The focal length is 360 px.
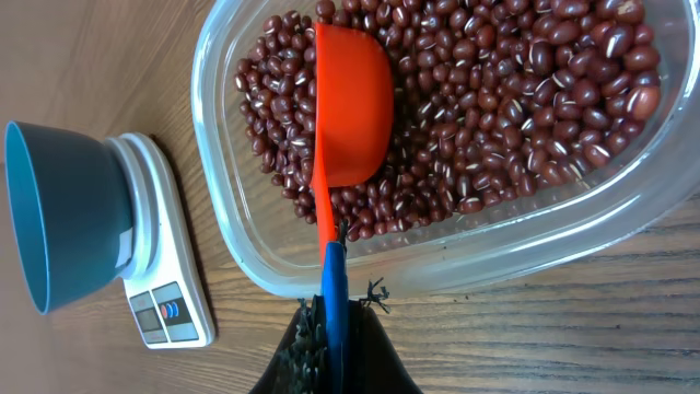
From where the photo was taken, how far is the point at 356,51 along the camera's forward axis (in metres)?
0.123

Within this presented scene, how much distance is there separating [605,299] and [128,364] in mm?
580

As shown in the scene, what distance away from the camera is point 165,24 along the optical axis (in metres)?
0.325

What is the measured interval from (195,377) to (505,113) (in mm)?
381

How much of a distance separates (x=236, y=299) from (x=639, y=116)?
280mm

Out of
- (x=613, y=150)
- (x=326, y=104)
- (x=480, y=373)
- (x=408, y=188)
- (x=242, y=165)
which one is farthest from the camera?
(x=242, y=165)

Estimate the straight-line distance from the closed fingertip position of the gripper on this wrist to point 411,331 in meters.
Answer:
0.100

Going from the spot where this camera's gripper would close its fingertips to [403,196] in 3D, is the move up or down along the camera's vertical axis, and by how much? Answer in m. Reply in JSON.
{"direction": "up", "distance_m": 0.034}

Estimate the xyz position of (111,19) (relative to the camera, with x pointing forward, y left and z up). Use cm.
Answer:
(41.1, 27.6, 20.6)

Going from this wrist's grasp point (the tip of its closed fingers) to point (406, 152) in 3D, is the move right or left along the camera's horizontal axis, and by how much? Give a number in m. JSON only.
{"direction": "right", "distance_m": 0.023}

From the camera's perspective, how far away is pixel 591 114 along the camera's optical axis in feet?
0.311

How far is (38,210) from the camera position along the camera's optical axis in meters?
0.363

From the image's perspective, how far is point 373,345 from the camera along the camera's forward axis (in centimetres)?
7.0

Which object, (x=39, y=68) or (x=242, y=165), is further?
(x=39, y=68)

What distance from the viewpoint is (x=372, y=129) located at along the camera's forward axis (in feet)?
0.412

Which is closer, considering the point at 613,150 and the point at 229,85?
the point at 613,150

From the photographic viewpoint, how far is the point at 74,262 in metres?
0.271

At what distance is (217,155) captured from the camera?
0.494ft

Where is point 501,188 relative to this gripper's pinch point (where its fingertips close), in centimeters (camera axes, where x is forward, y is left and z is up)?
(2.3, -5.2, 3.7)

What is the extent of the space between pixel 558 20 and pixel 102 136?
0.541 metres

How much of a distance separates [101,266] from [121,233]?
0.100ft

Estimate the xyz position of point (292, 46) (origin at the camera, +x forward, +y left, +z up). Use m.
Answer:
(0.141, 0.022, 0.059)

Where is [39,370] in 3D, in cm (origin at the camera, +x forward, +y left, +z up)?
(85.4, 74.4, -42.4)

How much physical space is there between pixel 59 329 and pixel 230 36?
96.5 centimetres

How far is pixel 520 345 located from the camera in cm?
14.8

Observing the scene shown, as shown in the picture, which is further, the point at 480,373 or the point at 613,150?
the point at 480,373

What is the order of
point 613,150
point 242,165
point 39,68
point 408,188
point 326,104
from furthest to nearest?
point 39,68 > point 242,165 > point 408,188 > point 326,104 > point 613,150
